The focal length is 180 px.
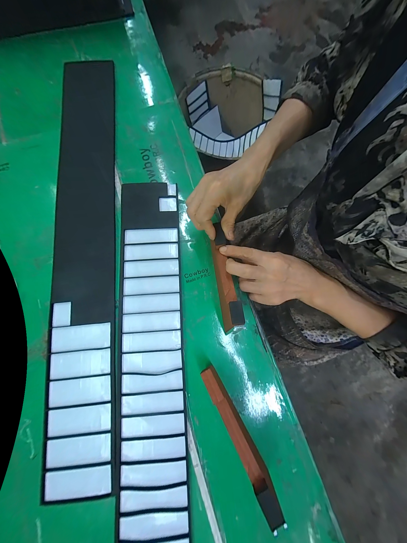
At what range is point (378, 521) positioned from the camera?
0.780 metres

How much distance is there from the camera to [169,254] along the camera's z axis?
0.294 m

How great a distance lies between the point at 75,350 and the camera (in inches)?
10.33

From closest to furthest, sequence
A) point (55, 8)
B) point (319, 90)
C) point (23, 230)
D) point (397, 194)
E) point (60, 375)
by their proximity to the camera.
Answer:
point (397, 194) < point (319, 90) < point (60, 375) < point (23, 230) < point (55, 8)

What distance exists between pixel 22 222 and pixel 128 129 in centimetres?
25.7

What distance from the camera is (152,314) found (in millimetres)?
273

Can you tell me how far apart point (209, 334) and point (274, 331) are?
162 millimetres

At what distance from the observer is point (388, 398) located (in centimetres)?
87.1

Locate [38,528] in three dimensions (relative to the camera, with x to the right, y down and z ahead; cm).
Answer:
(-21.8, 34.0, 23.1)

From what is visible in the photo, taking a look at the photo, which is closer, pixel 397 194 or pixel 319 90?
pixel 397 194

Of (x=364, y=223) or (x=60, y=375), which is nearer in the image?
(x=364, y=223)

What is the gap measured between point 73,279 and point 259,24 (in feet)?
7.540

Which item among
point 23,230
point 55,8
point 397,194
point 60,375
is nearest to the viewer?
point 397,194

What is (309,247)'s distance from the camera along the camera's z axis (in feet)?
0.756

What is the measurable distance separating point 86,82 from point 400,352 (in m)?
0.686

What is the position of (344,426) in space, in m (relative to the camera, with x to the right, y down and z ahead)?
(0.716, 0.787, 0.889)

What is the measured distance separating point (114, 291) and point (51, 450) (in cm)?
22.8

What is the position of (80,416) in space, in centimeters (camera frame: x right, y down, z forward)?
(-17.4, 20.5, 24.8)

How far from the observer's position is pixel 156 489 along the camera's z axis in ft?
0.771

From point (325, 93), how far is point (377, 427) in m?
1.355

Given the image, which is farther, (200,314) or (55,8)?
(55,8)

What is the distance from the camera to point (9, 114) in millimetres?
335

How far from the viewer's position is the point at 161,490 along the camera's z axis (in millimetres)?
235
